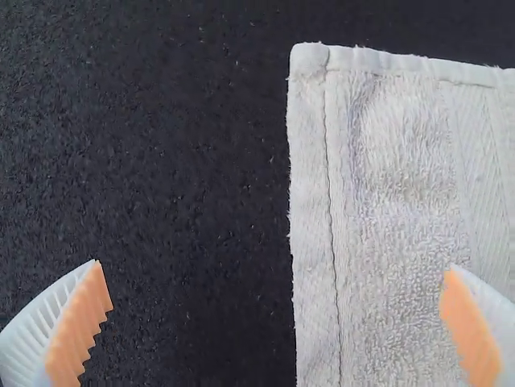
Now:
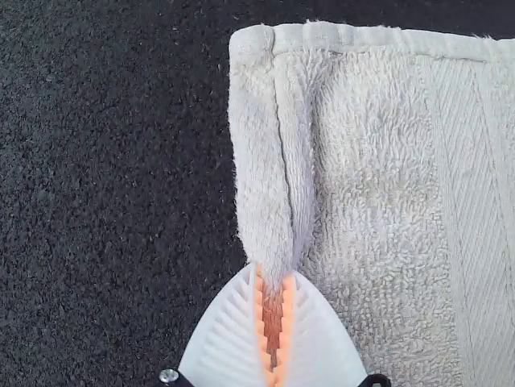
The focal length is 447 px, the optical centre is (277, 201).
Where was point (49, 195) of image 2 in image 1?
[85, 160]
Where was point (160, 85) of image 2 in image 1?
[188, 75]
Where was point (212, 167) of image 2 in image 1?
[229, 144]
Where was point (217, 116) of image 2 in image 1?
[234, 104]
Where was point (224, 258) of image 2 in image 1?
[234, 218]
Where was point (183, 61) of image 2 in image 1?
[208, 56]
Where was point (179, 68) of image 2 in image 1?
[205, 62]
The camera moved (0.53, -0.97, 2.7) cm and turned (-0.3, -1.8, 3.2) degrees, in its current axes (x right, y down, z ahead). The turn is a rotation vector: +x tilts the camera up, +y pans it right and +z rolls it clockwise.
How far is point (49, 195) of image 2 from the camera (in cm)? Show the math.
Match in image 1: (85, 160)
Lens distortion: too large to triangulate
Estimated depth ≈ 11.8 cm
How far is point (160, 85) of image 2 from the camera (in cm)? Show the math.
Match in image 1: (188, 75)
Lens distortion: too large to triangulate
Estimated depth ≈ 12.6 cm
